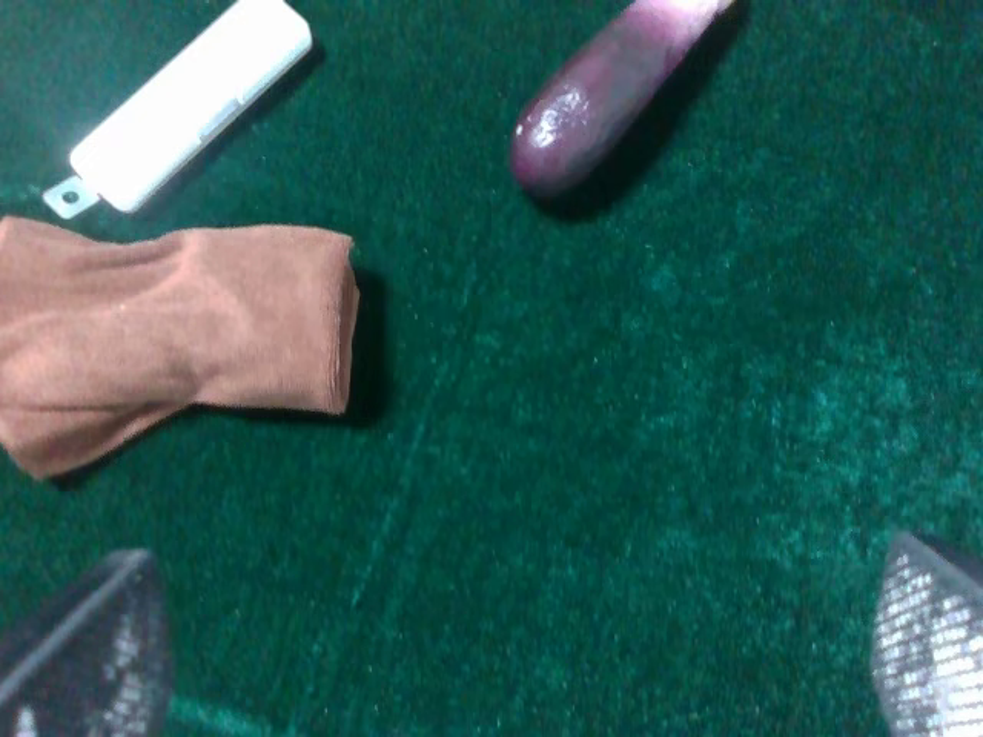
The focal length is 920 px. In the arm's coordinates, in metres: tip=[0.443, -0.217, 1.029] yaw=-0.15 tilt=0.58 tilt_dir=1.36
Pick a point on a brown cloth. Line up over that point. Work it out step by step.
Brown cloth: at (125, 333)
Going straight down, the gripper lands at: (471, 566)
Gap right in the picture ≈ -0.148 m
Gap up in the picture ≈ 0.099 m
Picture right, in the arm's axes = (cos(yaw), sin(yaw)) = (cos(-0.15), sin(-0.15)) = (0.989, -0.149)
Picture up, in the arm's axes = (-sin(yaw), cos(yaw)) = (0.149, 0.989)
Move = gap right × picture right + gap up × picture up = -0.148 × (0.989, -0.149) + 0.099 × (0.149, 0.989) = (-0.132, 0.120) m
New position = tip + move = (0.443, -0.217) + (-0.132, 0.120) = (0.311, -0.097) m
Length of the move = √((-0.132)² + 0.120²) = 0.178 m
Lined up before the move (within 0.02 m)? 0.178 ≥ 0.02, so no
